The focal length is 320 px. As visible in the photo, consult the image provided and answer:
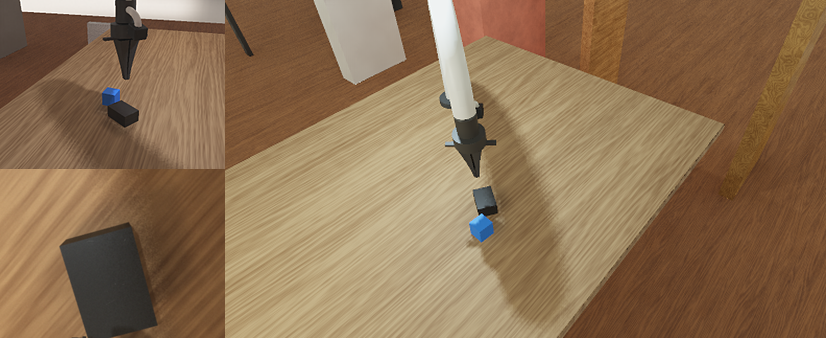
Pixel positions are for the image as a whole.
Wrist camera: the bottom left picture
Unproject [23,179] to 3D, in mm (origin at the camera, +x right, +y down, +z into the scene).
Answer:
(-61, -51, 217)

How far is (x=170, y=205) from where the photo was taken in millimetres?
221

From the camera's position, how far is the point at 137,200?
220mm

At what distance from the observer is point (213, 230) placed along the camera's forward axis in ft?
0.734

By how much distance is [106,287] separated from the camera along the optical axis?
199mm

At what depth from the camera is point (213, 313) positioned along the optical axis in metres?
0.235

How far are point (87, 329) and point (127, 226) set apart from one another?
0.234ft

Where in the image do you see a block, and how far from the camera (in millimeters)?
(109, 282), 199 millimeters

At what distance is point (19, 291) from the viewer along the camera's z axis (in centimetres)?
23.1

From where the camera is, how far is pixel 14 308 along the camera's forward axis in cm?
23.4

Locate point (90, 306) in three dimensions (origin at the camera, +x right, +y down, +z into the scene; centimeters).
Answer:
(-1.4, 3.3, 20.2)

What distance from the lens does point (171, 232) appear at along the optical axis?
224 millimetres
